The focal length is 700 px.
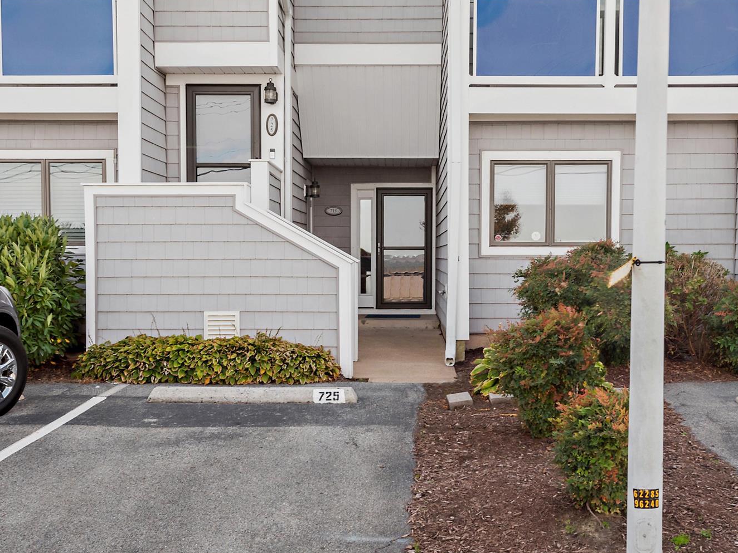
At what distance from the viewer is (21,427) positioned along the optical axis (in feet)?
18.5

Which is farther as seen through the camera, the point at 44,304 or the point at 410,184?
the point at 410,184

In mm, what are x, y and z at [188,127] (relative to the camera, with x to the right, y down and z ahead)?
(-2494, -2063, 9636)

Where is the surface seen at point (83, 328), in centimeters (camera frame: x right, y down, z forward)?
(-345, 63, 851)

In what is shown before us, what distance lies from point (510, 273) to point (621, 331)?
2.32 m

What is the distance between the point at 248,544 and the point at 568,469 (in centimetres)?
172

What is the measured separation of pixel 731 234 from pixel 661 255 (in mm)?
7354

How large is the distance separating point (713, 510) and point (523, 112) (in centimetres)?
563

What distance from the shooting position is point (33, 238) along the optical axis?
7.53 m

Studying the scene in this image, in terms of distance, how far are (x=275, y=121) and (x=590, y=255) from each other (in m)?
4.56

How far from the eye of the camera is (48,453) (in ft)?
16.6

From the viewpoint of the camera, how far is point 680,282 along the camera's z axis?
24.6ft

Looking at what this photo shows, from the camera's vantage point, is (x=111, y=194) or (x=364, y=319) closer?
(x=111, y=194)

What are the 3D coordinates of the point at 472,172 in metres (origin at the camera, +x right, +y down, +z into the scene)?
(1.31, -1.32, 8.88)

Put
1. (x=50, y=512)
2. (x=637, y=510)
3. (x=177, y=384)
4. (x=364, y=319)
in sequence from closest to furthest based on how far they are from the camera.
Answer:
(x=637, y=510) < (x=50, y=512) < (x=177, y=384) < (x=364, y=319)

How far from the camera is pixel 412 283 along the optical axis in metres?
12.5

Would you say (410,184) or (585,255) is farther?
(410,184)

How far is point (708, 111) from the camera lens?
846 cm

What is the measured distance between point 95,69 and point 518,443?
6.76m

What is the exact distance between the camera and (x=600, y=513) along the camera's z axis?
3.71 meters

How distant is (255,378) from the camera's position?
23.2ft

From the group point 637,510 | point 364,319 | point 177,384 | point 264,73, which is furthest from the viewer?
point 364,319

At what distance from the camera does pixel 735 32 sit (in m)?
8.34
